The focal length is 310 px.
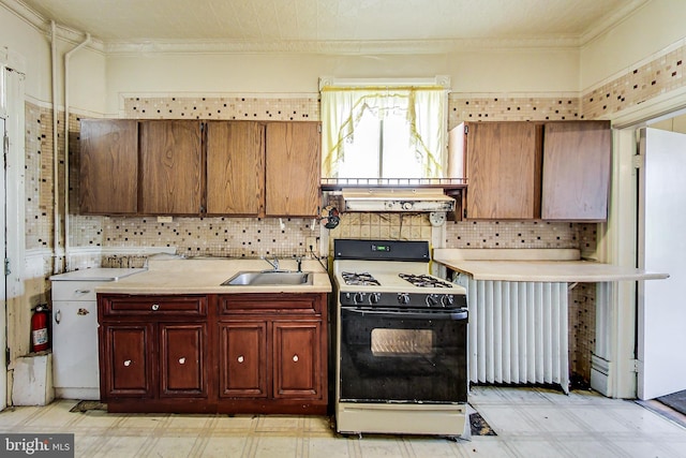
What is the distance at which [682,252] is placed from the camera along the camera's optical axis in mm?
2383

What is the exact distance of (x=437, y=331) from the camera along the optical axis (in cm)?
193

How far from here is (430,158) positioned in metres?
2.65

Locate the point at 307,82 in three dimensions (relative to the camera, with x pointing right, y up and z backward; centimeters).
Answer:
(-31, 127, -270)

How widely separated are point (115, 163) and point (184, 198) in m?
0.59

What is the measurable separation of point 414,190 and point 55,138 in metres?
2.88

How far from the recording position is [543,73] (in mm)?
2672

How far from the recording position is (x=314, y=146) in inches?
95.1

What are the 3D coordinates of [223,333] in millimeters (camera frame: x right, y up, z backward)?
(-797, -693, -2078)

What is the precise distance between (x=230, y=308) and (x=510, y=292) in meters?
2.11

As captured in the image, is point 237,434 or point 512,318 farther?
point 512,318

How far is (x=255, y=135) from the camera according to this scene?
2.41 meters

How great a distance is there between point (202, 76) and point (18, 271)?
2029mm

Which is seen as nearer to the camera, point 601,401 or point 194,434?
point 194,434

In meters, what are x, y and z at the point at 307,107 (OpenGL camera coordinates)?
(-0.31, 1.05, -2.70)

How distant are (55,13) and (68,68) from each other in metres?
0.37

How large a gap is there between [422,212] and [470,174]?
1.63ft

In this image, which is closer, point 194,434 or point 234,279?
point 194,434

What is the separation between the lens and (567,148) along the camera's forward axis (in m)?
2.36

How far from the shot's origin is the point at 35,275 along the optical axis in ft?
7.70

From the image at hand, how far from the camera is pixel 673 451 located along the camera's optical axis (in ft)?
6.01
